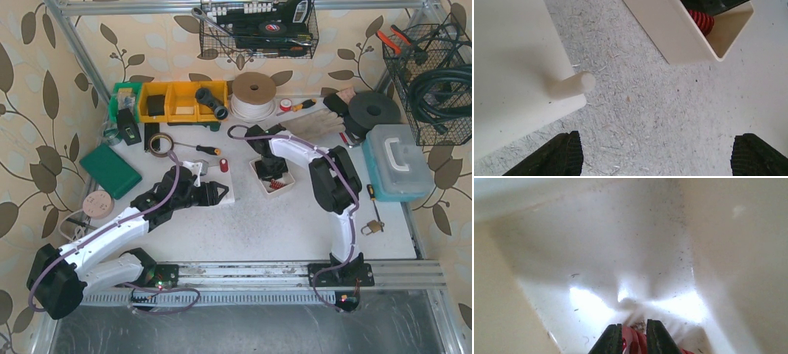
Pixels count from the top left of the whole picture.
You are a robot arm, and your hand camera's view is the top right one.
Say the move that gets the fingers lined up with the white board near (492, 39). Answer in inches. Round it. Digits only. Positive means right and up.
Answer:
-5, 0
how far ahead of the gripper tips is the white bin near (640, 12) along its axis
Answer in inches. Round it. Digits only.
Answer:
8
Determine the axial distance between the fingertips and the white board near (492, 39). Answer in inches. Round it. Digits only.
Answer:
4
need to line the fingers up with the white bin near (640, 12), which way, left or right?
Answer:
left
